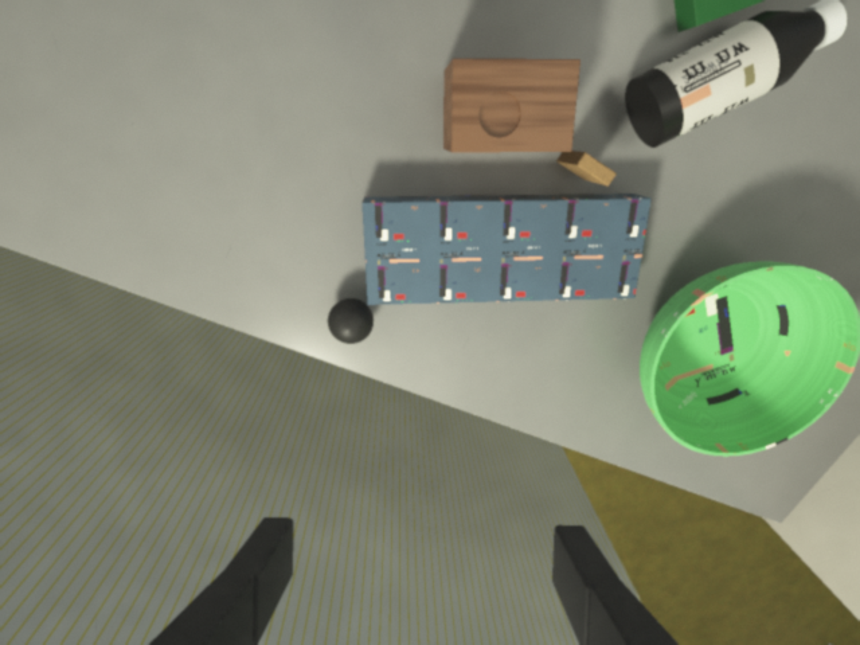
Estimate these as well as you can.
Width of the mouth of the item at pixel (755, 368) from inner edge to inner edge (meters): 0.169
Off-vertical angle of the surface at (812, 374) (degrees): 18
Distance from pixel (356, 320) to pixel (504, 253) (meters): 0.133
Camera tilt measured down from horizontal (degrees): 68
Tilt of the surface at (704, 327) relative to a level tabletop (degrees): 0
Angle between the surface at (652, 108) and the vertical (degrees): 1
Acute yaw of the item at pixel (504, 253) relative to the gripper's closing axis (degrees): 2
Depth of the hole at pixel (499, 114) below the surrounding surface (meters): 0.003
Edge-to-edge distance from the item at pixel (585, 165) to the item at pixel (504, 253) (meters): 0.012
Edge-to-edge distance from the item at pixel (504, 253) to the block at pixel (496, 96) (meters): 0.037
